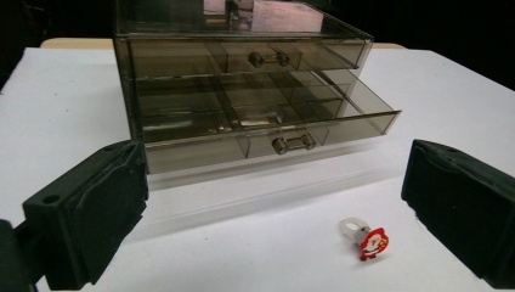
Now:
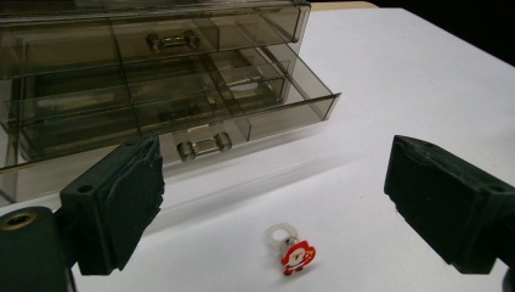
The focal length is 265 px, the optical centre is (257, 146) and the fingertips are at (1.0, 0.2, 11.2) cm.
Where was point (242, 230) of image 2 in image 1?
[318, 220]
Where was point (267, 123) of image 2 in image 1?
[337, 132]
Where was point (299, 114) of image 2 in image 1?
[365, 126]
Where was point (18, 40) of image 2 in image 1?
[145, 51]
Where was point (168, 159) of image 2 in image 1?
[260, 153]
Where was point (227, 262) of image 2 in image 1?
[309, 245]
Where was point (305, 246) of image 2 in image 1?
[381, 233]
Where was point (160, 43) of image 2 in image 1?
[261, 59]
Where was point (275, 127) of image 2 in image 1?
[341, 136]
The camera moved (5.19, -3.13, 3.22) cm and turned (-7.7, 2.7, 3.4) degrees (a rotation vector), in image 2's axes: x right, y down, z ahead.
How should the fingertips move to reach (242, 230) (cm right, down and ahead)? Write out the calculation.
Match in image 1: (318, 220)
Lens distortion: small
Corrected for the turn = (318, 220) rotated by (7.7, -2.7, -3.4) degrees = (307, 179)
Parallax in x = 307 - 242 = 65 px
Pixels from centre = 307 - 257 = 50 px
Depth = (focal length * move right - pixels from centre * move ahead) / parallax = (265 * 5.19 - 50 * 3.22) / 65 = (1375.35 - 161) / 65 = 1214.35 / 65 = 18.7 cm
Right of the camera = (x - centre x) * depth / focal length = (242 - 257) * 18.7 / 265 = -1.1 cm
Down from the camera = (y - centre y) * depth / focal length = (230 - 146) * 18.7 / 265 = 5.9 cm
Offset = (right, down, depth) - fingertips = (-1.1, 5.9, 18.7) - (1.0, 0.2, 11.2) = (-2.1, 5.7, 7.5) cm
Is that point where the fingertips would close? no
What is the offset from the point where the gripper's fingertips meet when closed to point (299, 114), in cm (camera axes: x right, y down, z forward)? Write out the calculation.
Match in image 1: (365, 126)
Lens distortion: small
Corrected for the turn = (365, 126) rotated by (7.7, -2.7, -3.4) degrees = (350, 84)
Parallax in x = 350 - 299 = 51 px
Pixels from centre = 350 - 257 = 93 px
Depth = (focal length * move right - pixels from centre * move ahead) / parallax = (265 * 5.19 - 93 * 3.22) / 51 = (1375.35 - 299.46) / 51 = 1075.89 / 51 = 21.1 cm
Right of the camera = (x - centre x) * depth / focal length = (299 - 257) * 21.1 / 265 = 3.3 cm
Down from the camera = (y - centre y) * depth / focal length = (114 - 146) * 21.1 / 265 = -2.5 cm
Offset = (right, down, depth) - fingertips = (3.3, -2.5, 21.1) - (1.0, 0.2, 11.2) = (2.3, -2.7, 9.9) cm
Is that point where the fingertips would close? no
